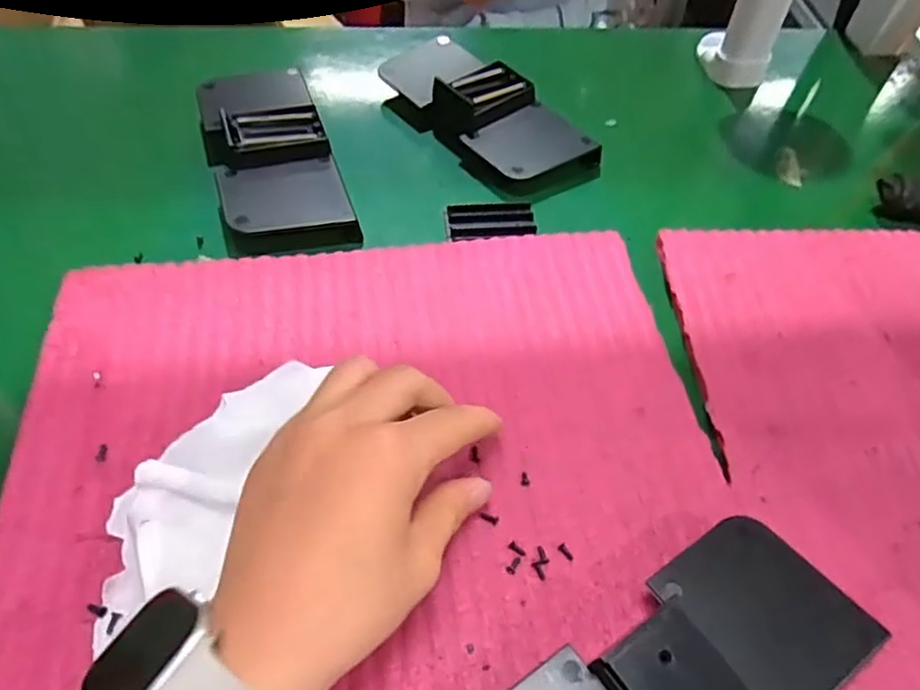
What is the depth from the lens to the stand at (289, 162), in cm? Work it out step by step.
Edge pixels: (255, 72), (297, 252)
Physical size parallel to the image plane ≈ 11.5 cm
Apparent size = √((297 − 255)² + (252 − 72)²) = 185 px
Focal length ≈ 660 px
Distance = focal length × physical size / apparent size = 660 × 11.5 / 185 = 41.0 cm
